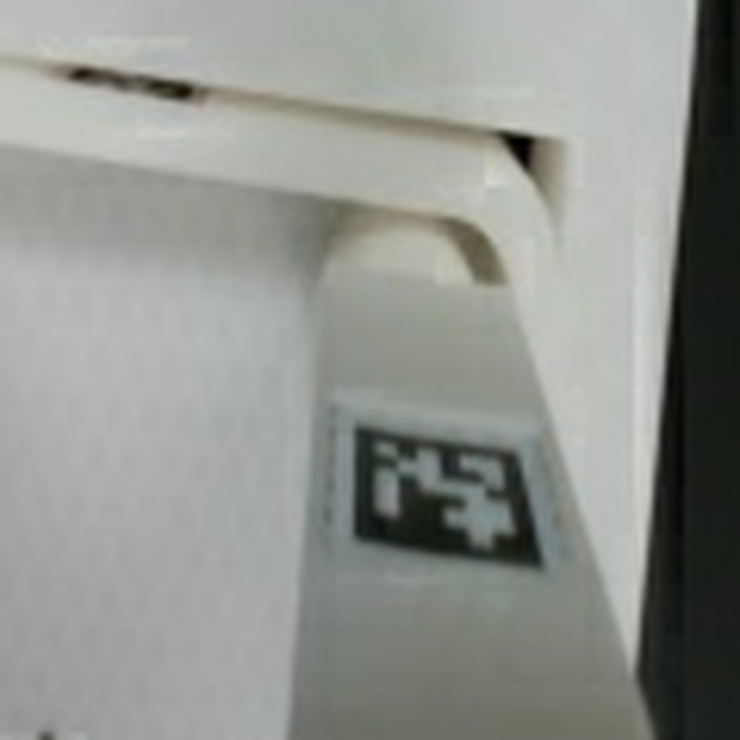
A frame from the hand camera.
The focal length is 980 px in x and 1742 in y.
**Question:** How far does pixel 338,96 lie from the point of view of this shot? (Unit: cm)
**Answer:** Approximately 16.3 cm

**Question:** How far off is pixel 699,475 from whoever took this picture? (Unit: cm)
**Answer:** Approximately 20.8 cm

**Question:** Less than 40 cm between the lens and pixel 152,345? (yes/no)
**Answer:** Yes

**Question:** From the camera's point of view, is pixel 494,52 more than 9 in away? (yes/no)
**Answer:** No

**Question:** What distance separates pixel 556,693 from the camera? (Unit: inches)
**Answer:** Approximately 3.3 in

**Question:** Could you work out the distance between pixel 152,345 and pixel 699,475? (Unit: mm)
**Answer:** Approximately 115 mm

